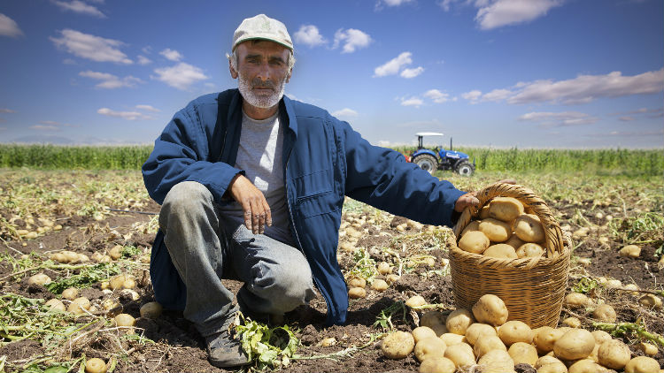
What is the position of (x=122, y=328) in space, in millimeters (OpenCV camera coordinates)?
(-1276, 866, 2455)

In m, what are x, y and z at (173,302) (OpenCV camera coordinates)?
(-1.07, 0.78, 2.71)

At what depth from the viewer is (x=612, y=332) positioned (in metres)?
2.40

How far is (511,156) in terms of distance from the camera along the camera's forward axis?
2316 centimetres

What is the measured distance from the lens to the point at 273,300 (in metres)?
2.42

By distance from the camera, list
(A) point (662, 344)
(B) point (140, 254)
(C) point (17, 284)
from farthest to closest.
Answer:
(B) point (140, 254), (C) point (17, 284), (A) point (662, 344)

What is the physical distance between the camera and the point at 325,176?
2639 millimetres

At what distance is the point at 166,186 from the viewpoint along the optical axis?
234 cm

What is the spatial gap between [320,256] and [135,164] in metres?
24.6

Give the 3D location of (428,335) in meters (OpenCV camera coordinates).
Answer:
(0.53, 0.83, 2.24)

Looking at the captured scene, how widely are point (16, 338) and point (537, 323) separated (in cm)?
299

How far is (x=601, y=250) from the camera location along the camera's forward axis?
423 cm

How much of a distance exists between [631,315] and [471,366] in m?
1.55

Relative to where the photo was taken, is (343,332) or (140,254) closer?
(343,332)

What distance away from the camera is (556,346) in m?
2.01

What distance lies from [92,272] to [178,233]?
1.80 m

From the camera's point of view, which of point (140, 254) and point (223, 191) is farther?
point (140, 254)

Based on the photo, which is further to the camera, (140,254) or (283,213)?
(140,254)

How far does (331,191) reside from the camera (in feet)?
8.70

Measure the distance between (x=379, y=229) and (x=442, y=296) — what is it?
94.1 inches

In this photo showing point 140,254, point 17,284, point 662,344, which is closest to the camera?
point 662,344

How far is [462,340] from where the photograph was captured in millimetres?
2201

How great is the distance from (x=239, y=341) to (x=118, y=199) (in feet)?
20.3
